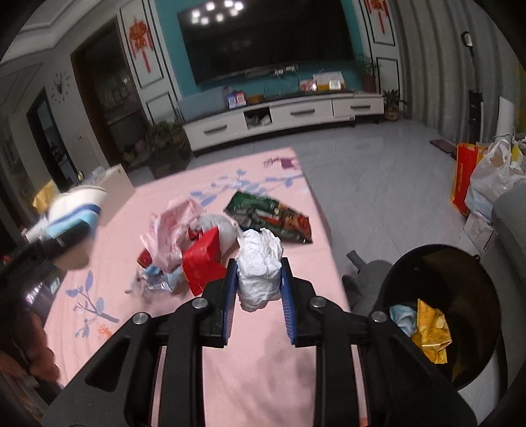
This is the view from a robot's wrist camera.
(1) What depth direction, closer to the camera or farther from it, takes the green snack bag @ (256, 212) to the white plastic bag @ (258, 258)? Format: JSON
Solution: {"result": "closer"}
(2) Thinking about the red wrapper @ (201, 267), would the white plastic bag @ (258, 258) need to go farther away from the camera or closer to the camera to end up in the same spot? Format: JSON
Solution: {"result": "farther"}
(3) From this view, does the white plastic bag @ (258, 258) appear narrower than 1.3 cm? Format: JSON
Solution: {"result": false}
